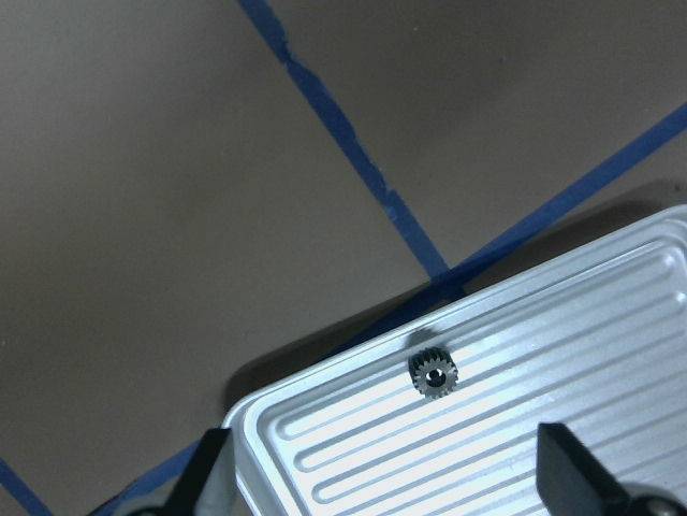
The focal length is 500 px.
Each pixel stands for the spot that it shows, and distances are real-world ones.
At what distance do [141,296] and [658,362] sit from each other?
0.252 metres

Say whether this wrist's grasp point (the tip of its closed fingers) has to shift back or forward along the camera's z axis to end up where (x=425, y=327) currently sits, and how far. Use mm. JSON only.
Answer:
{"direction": "forward", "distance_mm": 77}

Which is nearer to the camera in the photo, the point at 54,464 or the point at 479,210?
the point at 479,210

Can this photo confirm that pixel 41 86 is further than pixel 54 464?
No

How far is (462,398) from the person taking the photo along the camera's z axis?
0.245 metres

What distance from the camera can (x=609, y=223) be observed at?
0.762ft

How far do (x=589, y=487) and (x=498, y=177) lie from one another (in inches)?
5.73

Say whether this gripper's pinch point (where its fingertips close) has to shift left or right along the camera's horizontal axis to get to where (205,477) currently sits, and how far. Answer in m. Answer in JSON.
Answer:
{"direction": "left", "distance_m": 0.045}

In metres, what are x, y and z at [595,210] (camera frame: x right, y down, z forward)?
(0.115, -0.022, 0.231)

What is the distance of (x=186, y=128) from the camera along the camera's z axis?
0.223 metres

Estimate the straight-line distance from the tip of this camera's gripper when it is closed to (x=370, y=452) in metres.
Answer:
0.098

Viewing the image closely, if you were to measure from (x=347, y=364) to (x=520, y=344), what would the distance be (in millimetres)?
84

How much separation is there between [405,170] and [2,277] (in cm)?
19.6

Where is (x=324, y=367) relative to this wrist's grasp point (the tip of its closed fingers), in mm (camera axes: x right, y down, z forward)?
(-22, -7, 71)

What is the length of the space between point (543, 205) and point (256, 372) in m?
0.158

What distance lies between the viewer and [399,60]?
0.218m

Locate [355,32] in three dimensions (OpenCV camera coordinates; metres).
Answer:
(0.004, -0.097, 0.216)

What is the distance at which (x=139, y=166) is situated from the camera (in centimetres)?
22.6

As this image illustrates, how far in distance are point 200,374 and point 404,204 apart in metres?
0.129

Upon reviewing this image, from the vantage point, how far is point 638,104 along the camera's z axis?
0.222 meters

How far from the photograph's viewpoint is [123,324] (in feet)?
0.788

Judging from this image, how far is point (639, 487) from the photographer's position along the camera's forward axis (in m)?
0.254

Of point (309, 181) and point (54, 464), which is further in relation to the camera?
point (54, 464)

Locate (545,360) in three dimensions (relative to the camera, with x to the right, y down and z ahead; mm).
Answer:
(97, 50, 242)

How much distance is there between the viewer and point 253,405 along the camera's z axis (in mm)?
242
